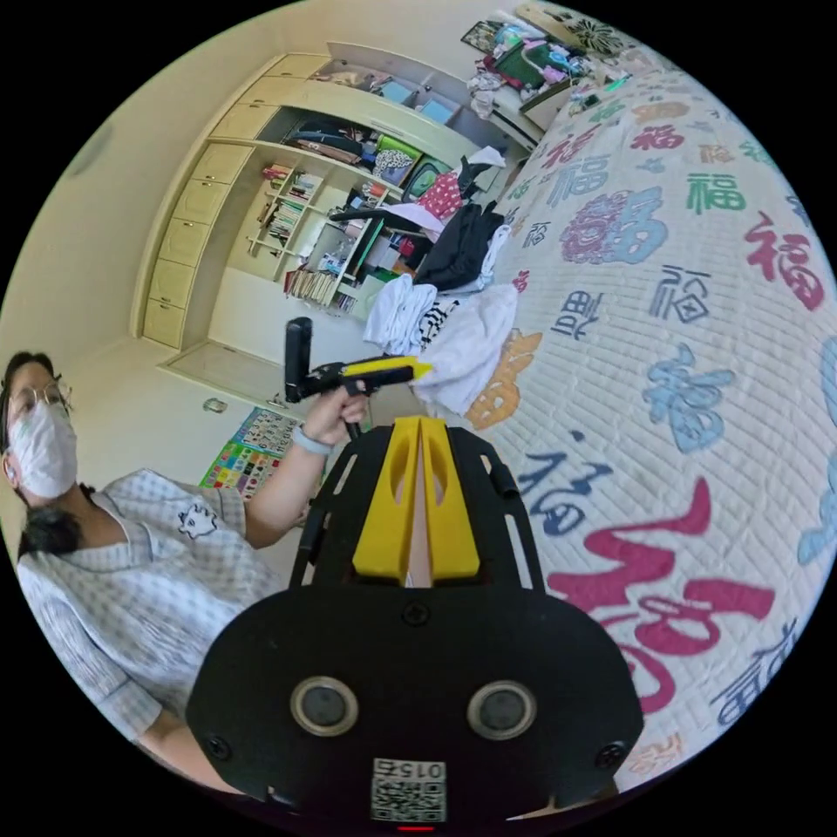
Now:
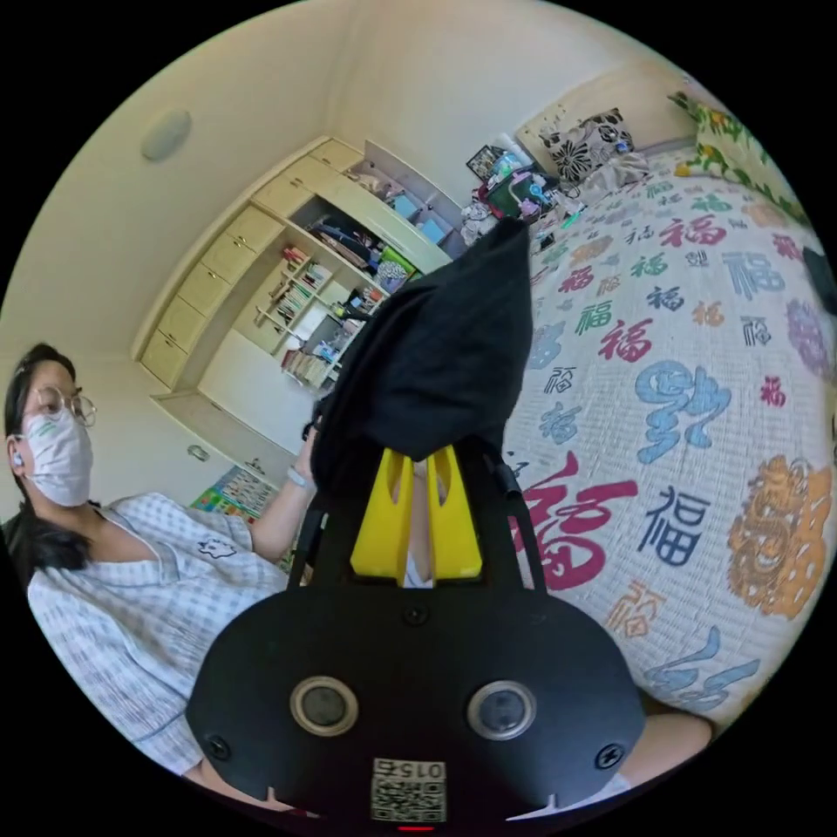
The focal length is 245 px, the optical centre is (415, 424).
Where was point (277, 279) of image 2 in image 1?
[262, 202]
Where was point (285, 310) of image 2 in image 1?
[278, 231]
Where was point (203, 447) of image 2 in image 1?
[220, 398]
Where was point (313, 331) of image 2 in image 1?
[314, 245]
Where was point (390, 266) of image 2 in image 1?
[389, 155]
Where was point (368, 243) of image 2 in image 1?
[359, 137]
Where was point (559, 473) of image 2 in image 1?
[672, 525]
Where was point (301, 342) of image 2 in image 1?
[302, 259]
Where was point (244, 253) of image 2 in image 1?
[217, 189]
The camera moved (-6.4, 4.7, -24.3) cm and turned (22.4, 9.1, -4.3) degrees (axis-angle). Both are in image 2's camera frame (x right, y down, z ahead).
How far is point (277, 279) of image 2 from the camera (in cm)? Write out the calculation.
Same point in image 1: (262, 202)
Lens distortion: too large to triangulate
Depth by eye ~ 223.8 cm
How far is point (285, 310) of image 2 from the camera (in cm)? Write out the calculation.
Same point in image 1: (278, 231)
Lens distortion: too large to triangulate
Depth by eye ~ 229.1 cm
